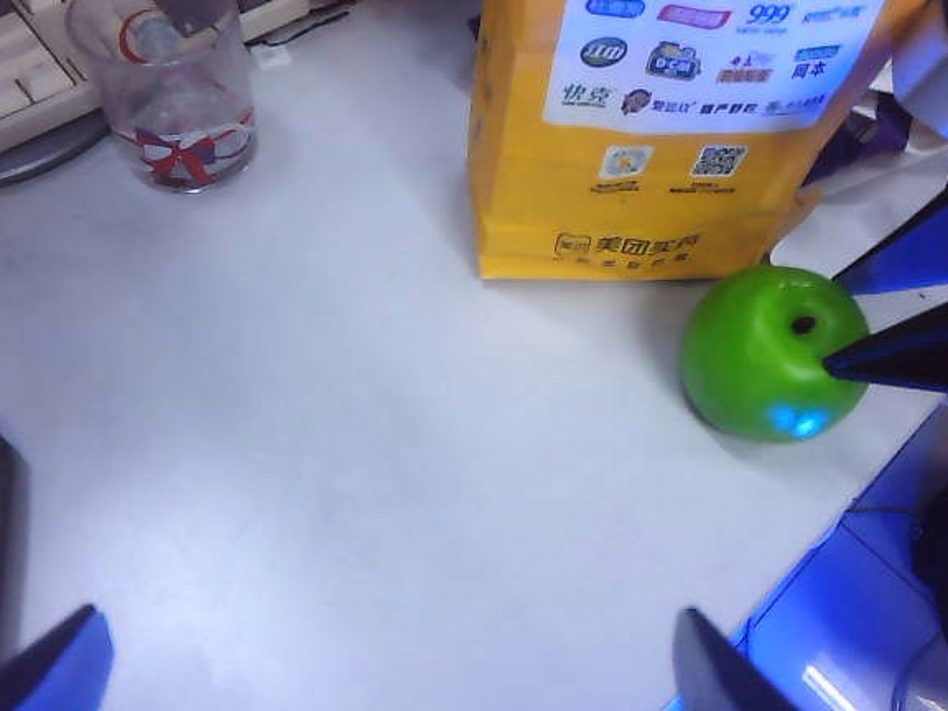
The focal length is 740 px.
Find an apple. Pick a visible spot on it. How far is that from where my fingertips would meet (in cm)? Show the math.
Where the fingertips would meet: pixel (387, 617), depth ≈ 9.5 cm
Apple: pixel (766, 325), depth ≈ 31.6 cm
Ahead = object depth - fingertip depth = 31.6 - 9.5 = 22.1 cm
Right of the fingertips ≈ 13.8 cm
Down from the fingertips ≈ -3.5 cm
Distance = √(ahead² + right² + down²) = √(22.1² + 13.8² + (-3.5)²) = 26.3 cm
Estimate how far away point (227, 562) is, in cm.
31.3
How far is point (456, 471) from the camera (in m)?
0.340
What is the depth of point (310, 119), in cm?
45.5
